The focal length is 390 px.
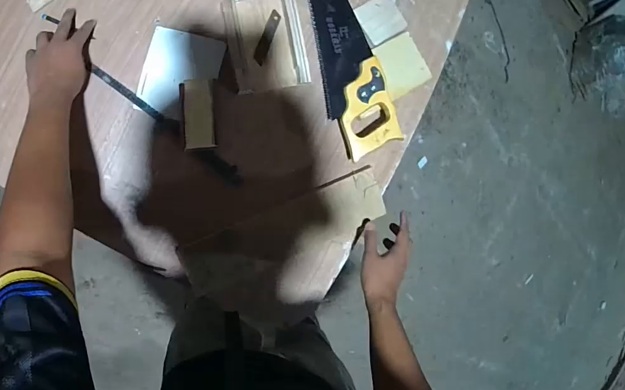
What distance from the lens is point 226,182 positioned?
23.00 inches

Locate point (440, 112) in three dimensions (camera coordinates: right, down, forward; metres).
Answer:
(0.554, -0.339, 1.559)

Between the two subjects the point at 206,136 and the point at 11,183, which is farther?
the point at 206,136

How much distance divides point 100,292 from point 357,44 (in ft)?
4.015

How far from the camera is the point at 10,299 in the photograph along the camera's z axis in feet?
0.718

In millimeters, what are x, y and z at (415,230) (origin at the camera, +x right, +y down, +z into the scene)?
(455, 150, 1666)

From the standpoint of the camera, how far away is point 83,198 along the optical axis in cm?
52.6

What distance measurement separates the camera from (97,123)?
51.4 centimetres

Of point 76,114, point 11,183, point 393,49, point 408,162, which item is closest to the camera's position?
point 11,183

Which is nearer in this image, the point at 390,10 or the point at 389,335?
the point at 389,335

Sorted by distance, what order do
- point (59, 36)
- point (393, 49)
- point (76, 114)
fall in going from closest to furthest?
point (59, 36), point (76, 114), point (393, 49)

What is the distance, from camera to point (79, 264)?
119.8 cm

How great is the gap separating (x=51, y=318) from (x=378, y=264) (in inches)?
18.11

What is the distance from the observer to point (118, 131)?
1.719 feet

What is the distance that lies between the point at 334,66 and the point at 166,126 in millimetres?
279

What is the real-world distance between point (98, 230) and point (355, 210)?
0.416m

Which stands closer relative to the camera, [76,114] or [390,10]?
[76,114]

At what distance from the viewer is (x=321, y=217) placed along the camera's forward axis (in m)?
0.630

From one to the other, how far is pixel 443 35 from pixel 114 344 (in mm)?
1484

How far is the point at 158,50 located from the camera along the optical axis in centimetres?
52.2

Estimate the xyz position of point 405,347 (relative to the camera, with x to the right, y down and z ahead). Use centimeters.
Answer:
(13.5, 20.5, 49.8)

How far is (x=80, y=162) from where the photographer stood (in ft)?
1.686

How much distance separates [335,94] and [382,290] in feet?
1.005
